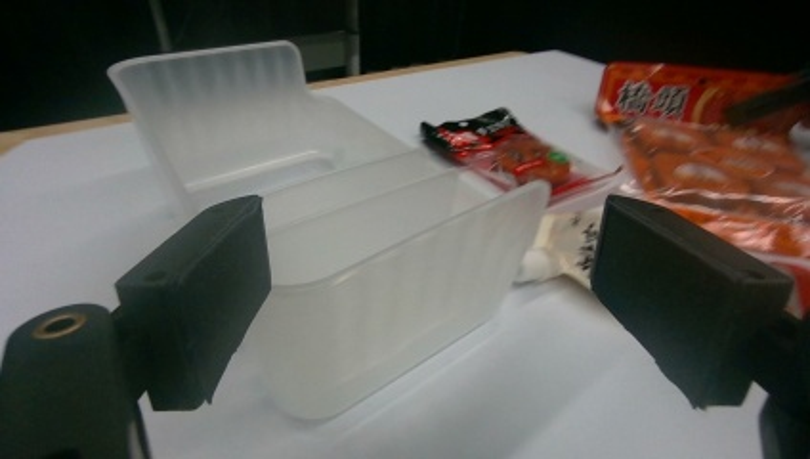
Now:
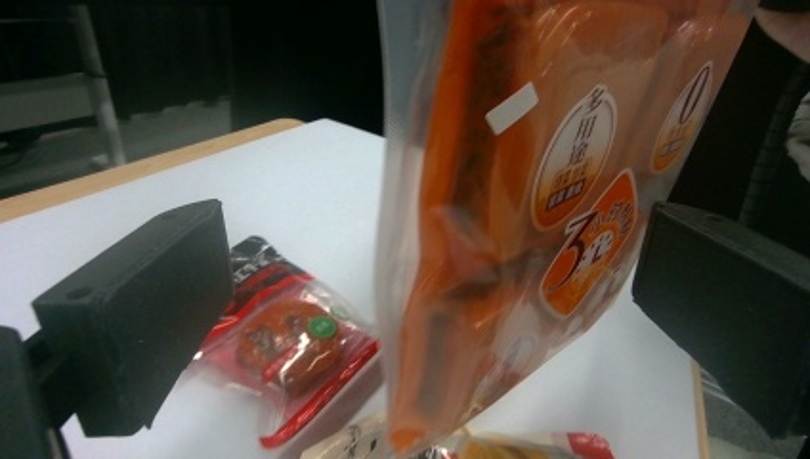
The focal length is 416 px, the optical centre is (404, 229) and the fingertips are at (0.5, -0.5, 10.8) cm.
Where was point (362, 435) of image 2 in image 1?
[584, 215]
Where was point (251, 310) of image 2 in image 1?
[500, 143]
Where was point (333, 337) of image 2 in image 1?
[566, 164]
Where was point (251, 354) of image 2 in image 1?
[506, 161]
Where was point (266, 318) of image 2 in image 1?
[515, 147]
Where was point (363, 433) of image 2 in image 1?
[585, 215]
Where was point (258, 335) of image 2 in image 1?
[510, 153]
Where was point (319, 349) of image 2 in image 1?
[556, 167]
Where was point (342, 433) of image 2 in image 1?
[569, 212]
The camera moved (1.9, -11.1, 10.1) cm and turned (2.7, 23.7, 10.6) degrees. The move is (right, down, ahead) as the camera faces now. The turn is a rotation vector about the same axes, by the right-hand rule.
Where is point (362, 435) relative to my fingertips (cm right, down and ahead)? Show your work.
Match in image 1: (584, 215)
Lens distortion: small
Corrected for the turn = (584, 215) rotated by (-2.7, -23.7, -10.6) degrees = (399, 220)
Shift in y = 220 - 435 = -215 px
Pixels from centre = 220 - 229 = -9 px
Depth = (focal length × move down - pixels from centre × move ahead) / shift = (416 × (-11.1) - (-9) × 10.1) / (-215) = (-4617.6 - (-90.9)) / (-215) = -4526.7 / (-215) = 21.1 cm
Right of the camera = (x - centre x) × depth / focal length = (362 - 404) × 21.1 / 416 = -2.1 cm
Down from the camera = (y - centre y) × depth / focal length = (435 - 229) × 21.1 / 416 = 10.4 cm
Offset = (right, down, depth) - fingertips = (-2.1, 10.4, 21.1) - (0.5, -0.5, 10.8) = (-2.6, 10.9, 10.3) cm
If I closed now, would that point be between the fingertips? no
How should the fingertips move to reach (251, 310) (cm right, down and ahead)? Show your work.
Match in image 1: (500, 143)
Lens distortion: small
Corrected for the turn = (500, 143) rotated by (-2.7, -23.7, -10.6) degrees = (311, 164)
Shift in y = 164 - 310 = -146 px
Pixels from centre = 164 - 229 = -65 px
Depth = (focal length × move down - pixels from centre × move ahead) / shift = (416 × (-11.1) - (-65) × 10.1) / (-146) = (-4617.6 - (-656.5)) / (-146) = -3961.1 / (-146) = 27.1 cm
Right of the camera = (x - centre x) × depth / focal length = (251 - 404) × 27.1 / 416 = -10.0 cm
Down from the camera = (y - centre y) × depth / focal length = (310 - 229) × 27.1 / 416 = 5.3 cm
Offset = (right, down, depth) - fingertips = (-10.0, 5.3, 27.1) - (0.5, -0.5, 10.8) = (-10.5, 5.8, 16.3) cm
If I closed now, would that point be between the fingertips? no
